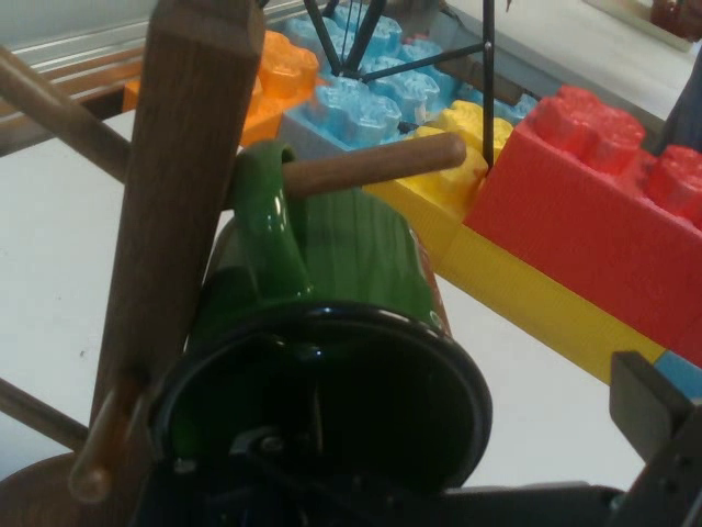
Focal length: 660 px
(1) depth check: the spot at (324, 122) vs the peg at (373, 165), which is farther
Solution: the spot at (324, 122)
(2) How far away from the viewer does the spot at (470, 88) sit? I need it in cm. Roughly is fine.
Solution: roughly 121 centimeters
(3) Taking depth into account, what's the distance between the spot at (576, 81) and the peg at (373, 165)? I need it in cm. Roughly is fine.
Solution: roughly 125 centimeters
(4) From the viewpoint of this shot, is the spot at (582, 422) under 70 centimeters away? True or false?
Solution: true
(5) Does the spot at (181, 228) appear closer to the camera than the spot at (434, 67) in this picture? True or false?
Solution: true
(6) Which one's nearer, the spot at (200, 142) or the spot at (576, 81)?
Solution: the spot at (200, 142)
